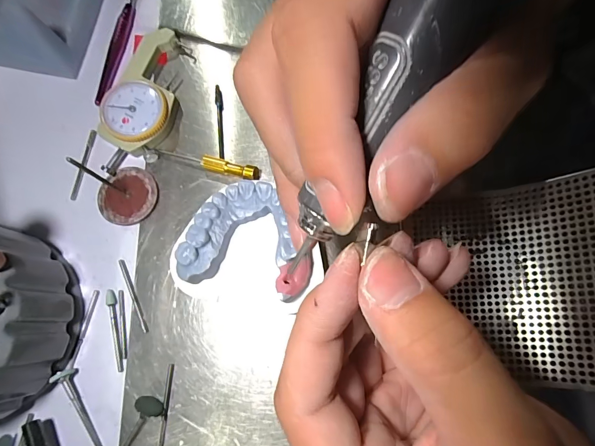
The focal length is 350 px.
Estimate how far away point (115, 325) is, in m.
0.19
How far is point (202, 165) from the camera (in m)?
0.20
